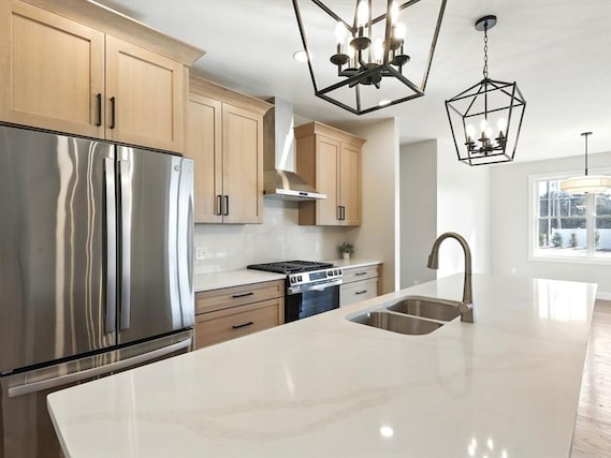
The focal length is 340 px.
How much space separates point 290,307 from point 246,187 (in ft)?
3.68

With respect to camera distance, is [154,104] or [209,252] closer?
[154,104]

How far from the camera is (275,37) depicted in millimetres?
2317

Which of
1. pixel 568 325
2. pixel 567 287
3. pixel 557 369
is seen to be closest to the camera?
pixel 557 369

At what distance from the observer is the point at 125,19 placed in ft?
6.08

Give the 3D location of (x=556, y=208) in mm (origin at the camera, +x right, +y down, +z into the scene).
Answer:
(4895, -397, 6554)

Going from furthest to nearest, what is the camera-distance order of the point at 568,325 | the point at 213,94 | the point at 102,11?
the point at 213,94 > the point at 102,11 > the point at 568,325

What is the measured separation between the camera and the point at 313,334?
131 cm

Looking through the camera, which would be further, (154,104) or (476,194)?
(476,194)

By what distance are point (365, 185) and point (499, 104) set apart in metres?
1.71

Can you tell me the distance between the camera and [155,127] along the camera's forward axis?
204 cm

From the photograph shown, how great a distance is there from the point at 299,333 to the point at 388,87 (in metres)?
2.59

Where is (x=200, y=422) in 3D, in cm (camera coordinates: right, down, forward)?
(-22, 41, 71)

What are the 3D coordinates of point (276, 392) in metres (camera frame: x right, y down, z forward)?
(-0.07, 0.41, 0.84)

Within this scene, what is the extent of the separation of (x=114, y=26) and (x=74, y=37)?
0.22m

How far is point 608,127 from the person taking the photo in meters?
4.43

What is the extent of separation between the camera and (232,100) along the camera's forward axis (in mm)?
2900

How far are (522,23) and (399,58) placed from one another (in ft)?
5.04

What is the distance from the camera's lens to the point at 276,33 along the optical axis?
2278 mm

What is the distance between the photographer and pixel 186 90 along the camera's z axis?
7.38 ft

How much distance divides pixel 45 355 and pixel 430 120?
425 centimetres

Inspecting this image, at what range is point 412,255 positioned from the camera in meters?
5.17

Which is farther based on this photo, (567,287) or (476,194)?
(476,194)
